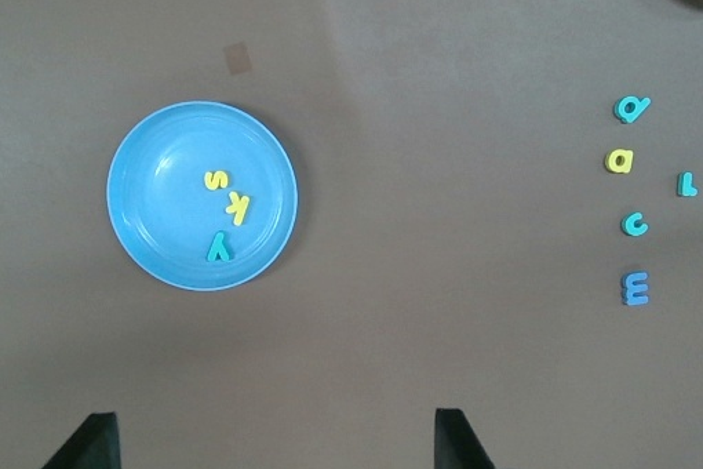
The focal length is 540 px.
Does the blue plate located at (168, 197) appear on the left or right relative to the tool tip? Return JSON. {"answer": "left"}
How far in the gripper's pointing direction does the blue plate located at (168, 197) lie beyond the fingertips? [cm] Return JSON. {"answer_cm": 41.4}
